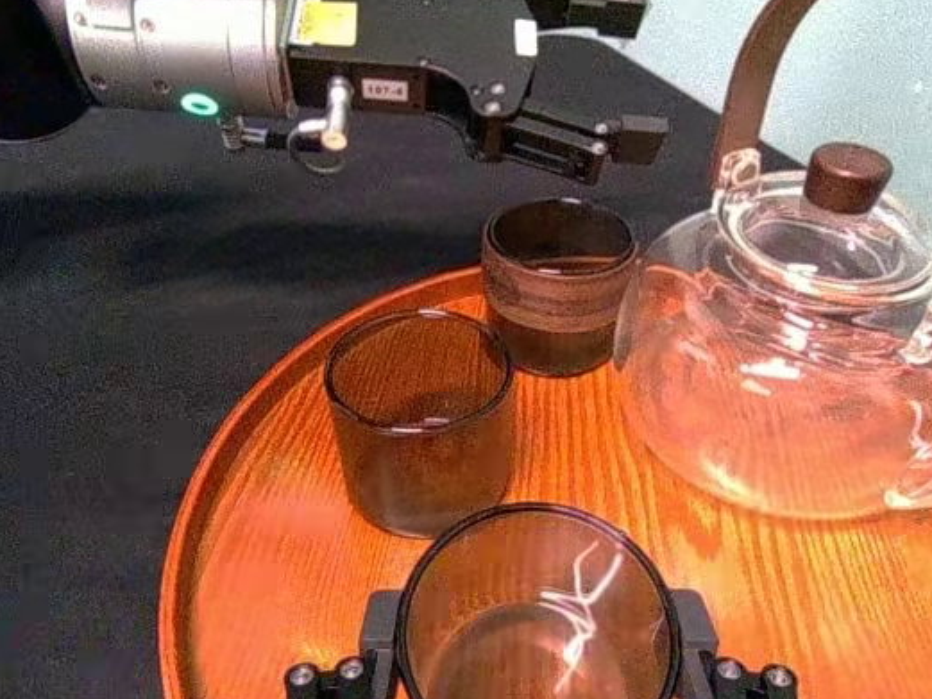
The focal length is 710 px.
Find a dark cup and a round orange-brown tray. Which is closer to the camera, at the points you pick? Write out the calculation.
Dark cup: pixel (417, 381), depth ≈ 29.2 cm
Round orange-brown tray: pixel (925, 628), depth ≈ 23.7 cm
Compare the depths: 23.7 < 29.2
Closer: round orange-brown tray
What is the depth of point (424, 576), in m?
0.176
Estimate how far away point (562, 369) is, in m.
0.327
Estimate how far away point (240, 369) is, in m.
0.339
